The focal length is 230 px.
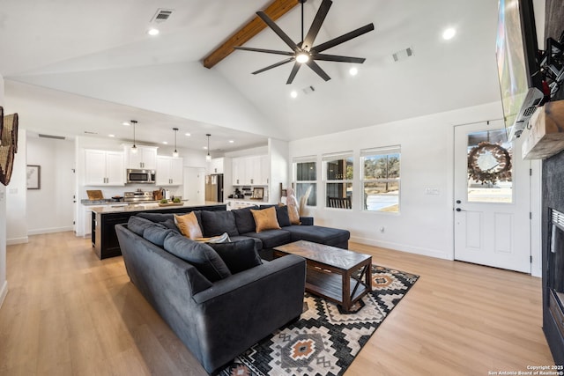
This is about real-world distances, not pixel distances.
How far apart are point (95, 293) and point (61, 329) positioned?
0.70 meters

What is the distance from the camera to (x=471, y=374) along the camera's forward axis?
60.9 inches

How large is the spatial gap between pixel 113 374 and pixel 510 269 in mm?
4943

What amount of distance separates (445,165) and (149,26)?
4818 mm

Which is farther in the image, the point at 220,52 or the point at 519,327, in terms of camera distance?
the point at 220,52

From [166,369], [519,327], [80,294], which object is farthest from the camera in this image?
[80,294]

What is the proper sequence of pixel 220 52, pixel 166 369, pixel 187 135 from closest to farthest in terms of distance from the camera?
pixel 166 369, pixel 220 52, pixel 187 135

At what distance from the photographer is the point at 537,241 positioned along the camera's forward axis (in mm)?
3203

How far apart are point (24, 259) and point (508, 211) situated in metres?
7.93

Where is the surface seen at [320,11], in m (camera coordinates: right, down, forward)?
(0.37, -1.73, 2.20)

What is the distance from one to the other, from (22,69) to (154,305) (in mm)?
3053

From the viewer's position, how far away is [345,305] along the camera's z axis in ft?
7.41

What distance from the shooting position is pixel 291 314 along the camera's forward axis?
1.99m

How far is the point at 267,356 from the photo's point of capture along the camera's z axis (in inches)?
66.4

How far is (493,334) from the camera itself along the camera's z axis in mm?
1965

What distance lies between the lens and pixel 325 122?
527cm

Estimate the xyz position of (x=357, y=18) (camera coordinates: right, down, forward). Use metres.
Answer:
(1.02, -2.28, 3.04)

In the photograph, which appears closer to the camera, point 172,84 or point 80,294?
point 80,294

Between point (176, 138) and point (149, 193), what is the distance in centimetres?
199

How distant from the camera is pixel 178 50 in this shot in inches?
142

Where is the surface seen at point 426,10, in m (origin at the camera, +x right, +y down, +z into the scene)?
(1.77, -2.18, 2.76)

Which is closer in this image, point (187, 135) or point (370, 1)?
point (370, 1)

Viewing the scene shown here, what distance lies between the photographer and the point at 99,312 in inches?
90.4
